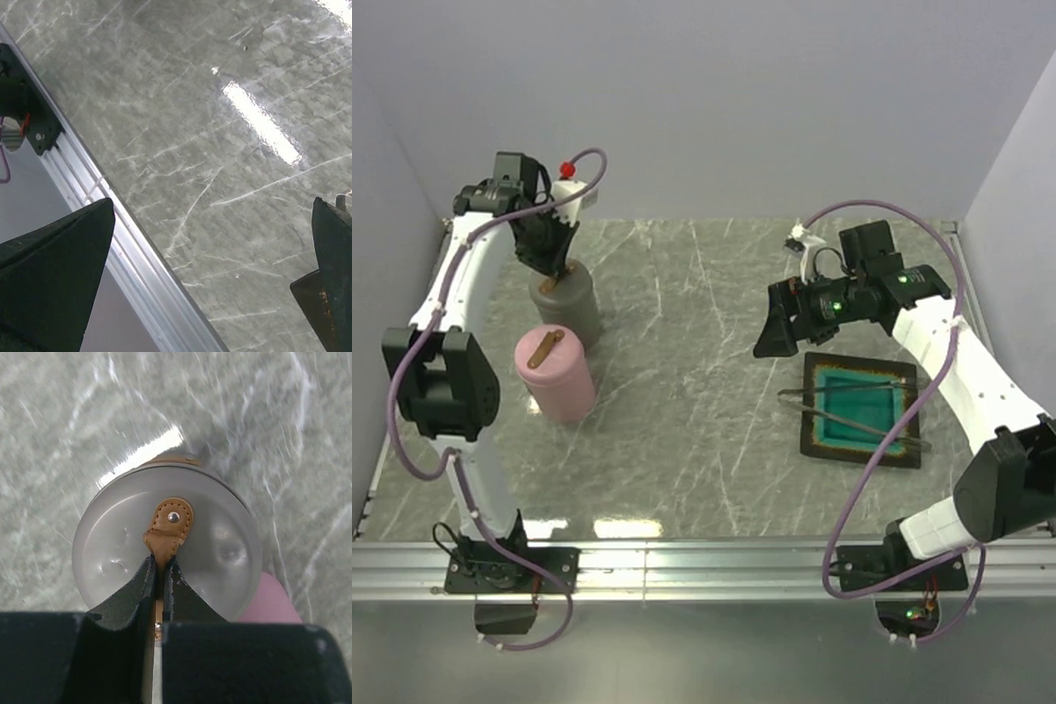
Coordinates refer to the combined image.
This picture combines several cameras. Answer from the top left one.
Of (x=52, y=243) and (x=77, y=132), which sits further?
(x=77, y=132)

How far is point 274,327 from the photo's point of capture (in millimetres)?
362

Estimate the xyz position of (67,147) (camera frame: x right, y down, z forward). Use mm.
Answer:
(-160, -43, 540)

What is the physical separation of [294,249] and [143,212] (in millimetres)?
204

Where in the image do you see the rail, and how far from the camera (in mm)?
(138, 258), 475 mm

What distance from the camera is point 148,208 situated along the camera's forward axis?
1.491ft

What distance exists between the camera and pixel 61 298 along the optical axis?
0.357 feet

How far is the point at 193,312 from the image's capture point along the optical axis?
42.9cm

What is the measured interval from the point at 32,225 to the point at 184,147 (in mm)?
348

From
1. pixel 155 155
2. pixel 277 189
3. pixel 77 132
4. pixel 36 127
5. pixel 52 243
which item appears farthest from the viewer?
pixel 36 127

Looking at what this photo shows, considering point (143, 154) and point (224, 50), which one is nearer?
point (224, 50)

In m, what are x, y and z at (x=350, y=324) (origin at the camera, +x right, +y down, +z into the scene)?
(0.052, 0.044, 0.097)

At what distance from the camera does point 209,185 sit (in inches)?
15.42

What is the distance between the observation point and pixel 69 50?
51.4cm

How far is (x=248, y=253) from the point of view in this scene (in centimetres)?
37.1

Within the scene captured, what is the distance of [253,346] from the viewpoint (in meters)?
0.382

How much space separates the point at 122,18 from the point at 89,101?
0.402ft

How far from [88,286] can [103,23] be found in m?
0.420
